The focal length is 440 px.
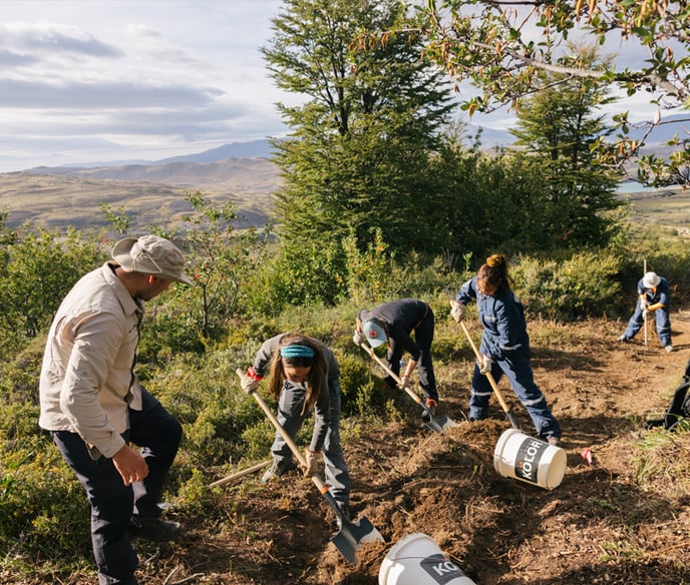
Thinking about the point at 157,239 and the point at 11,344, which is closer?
the point at 157,239

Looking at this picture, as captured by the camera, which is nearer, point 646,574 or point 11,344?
point 646,574

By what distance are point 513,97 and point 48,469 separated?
16.6 ft

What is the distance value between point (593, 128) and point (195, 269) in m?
14.6

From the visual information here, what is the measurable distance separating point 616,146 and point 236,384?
5052mm

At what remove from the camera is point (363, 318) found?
5.56m

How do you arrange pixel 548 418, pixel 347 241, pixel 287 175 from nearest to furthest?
1. pixel 548 418
2. pixel 347 241
3. pixel 287 175

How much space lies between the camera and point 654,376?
6.80 meters

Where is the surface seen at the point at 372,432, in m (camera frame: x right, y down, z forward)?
(0.32, 1.63, 5.09)

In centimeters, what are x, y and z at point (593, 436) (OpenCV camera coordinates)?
(284, 165, 501)

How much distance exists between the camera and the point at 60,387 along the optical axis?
2.50 meters

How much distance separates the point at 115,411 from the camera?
8.91ft

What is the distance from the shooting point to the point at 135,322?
104 inches

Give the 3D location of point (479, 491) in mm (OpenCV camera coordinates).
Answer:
(1223, 1804, 3969)

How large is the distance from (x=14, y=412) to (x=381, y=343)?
4.31 metres

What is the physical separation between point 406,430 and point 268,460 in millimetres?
1708

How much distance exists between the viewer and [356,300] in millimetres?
9711

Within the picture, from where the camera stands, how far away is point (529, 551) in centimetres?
338

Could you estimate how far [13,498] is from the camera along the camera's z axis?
10.9ft

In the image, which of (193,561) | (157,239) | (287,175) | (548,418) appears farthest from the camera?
(287,175)

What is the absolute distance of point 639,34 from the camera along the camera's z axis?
2.18 meters

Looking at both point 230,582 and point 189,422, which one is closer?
point 230,582

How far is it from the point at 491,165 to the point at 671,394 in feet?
39.6
